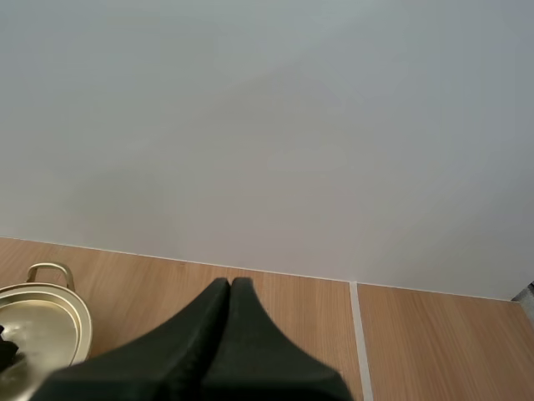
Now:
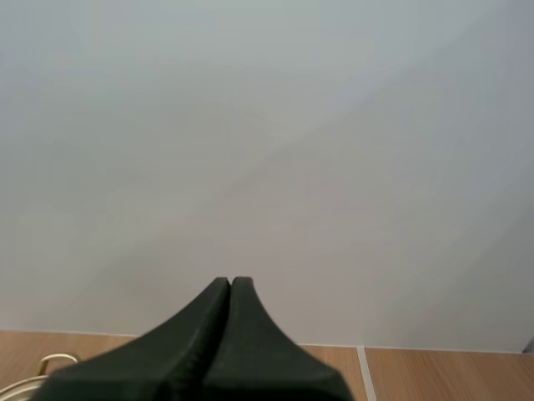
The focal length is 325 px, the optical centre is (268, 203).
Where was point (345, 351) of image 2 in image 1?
[338, 285]
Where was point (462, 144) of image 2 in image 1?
[511, 67]
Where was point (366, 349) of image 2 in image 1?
[359, 285]
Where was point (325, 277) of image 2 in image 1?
[328, 210]
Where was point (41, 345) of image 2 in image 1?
[32, 253]
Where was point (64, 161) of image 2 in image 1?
[41, 49]
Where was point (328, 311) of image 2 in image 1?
[325, 245]
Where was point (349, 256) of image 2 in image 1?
[356, 189]
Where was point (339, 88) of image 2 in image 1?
out of view
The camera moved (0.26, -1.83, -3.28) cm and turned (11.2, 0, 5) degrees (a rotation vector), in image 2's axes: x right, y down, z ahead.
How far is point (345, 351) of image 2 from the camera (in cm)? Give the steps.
Same point in image 1: (338, 285)
Lens distortion: small
With the camera's turn undone = (338, 285) rotated by (-11.2, 0, -5) degrees = (353, 350)
Shift in x = 353 - 345 = 8 px, too small to triangulate
Estimated depth ≈ 51.2 cm
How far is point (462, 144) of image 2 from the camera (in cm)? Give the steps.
Same point in image 1: (511, 67)
Lens distortion: small
With the camera's turn undone = (511, 67) rotated by (-11.2, 0, -5) degrees = (486, 118)
Shift in y = 118 - 144 = -26 px
Pixels from centre = 118 - 203 = -85 px
Depth = (focal length · move down - pixels from centre · move ahead) / shift = (325 · (-1.83) - (-85) · (-3.28)) / (-26) = (-594.75 - 278.8) / (-26) = -873.55 / (-26) = 33.6 cm
